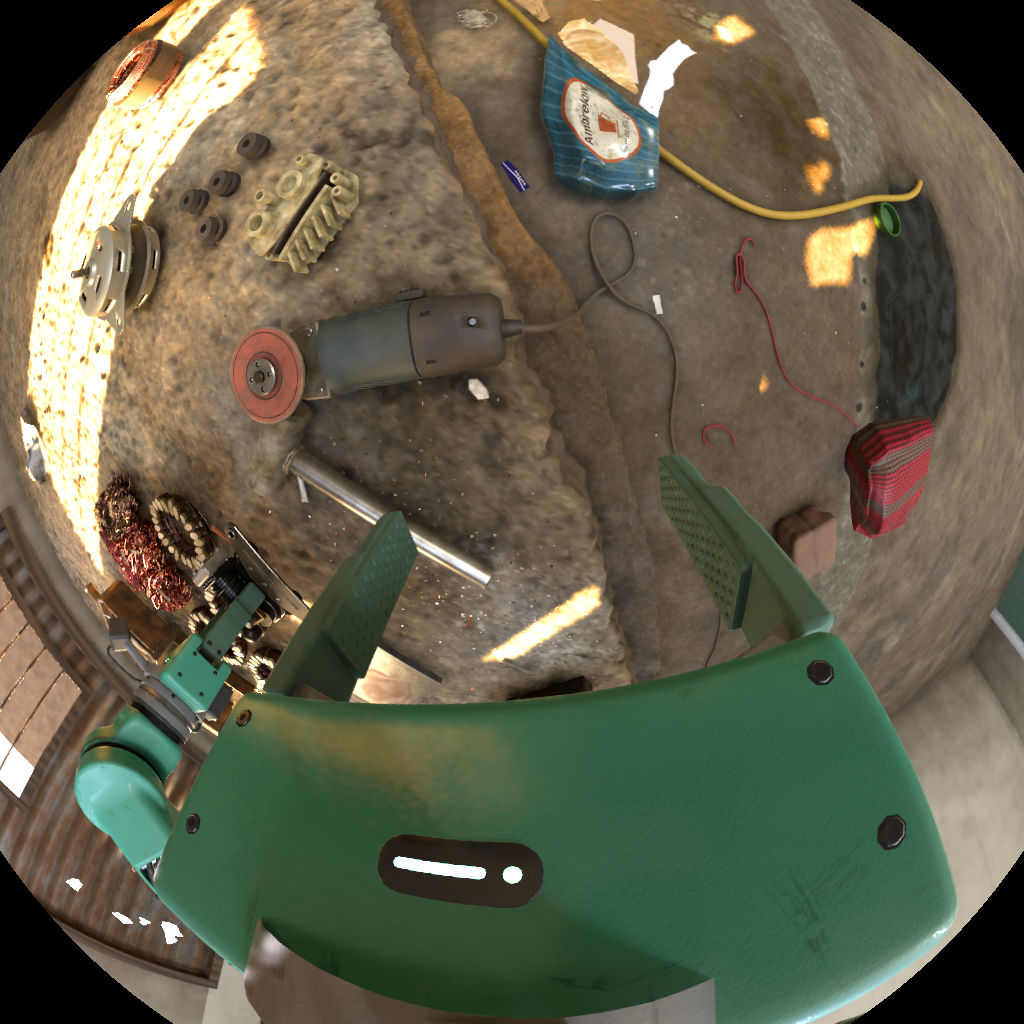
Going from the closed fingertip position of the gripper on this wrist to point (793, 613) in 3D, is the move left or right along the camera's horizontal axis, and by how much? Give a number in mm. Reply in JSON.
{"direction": "right", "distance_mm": 47}

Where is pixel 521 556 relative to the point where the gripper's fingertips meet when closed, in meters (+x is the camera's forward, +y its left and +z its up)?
(0.240, -0.003, -0.048)

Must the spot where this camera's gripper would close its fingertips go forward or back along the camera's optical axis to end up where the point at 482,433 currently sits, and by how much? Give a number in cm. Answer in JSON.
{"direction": "forward", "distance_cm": 17.8}

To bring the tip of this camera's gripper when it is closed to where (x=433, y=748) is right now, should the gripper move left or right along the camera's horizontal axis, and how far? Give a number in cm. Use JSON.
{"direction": "left", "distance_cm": 1.8}

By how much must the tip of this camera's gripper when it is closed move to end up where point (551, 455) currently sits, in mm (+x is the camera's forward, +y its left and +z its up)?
(188, -29, 50)

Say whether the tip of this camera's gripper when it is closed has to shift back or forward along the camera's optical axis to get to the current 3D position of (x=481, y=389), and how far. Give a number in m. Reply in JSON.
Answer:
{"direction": "forward", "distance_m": 0.150}

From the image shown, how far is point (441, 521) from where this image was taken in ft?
1.210

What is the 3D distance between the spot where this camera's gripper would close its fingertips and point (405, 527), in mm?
53

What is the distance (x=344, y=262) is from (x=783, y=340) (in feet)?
1.783

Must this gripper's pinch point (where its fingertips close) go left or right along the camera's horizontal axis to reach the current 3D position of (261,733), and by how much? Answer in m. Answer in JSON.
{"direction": "left", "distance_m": 0.051}

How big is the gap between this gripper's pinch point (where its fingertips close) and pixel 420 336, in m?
0.155

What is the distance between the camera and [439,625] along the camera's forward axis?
44.0 cm

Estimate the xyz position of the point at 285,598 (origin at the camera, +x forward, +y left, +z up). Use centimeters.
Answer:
(32.0, 22.9, -8.8)

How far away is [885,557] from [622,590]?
2.328ft

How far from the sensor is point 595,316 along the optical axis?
401 millimetres

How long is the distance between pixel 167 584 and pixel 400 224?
62.3 cm

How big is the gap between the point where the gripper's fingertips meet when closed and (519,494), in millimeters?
203

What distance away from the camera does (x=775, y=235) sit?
0.309 m

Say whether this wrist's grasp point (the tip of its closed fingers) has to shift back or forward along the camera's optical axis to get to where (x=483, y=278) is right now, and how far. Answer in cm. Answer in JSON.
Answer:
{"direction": "forward", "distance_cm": 10.9}

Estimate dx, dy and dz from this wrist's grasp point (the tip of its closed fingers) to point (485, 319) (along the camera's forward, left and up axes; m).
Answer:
(0.073, 0.024, 0.124)
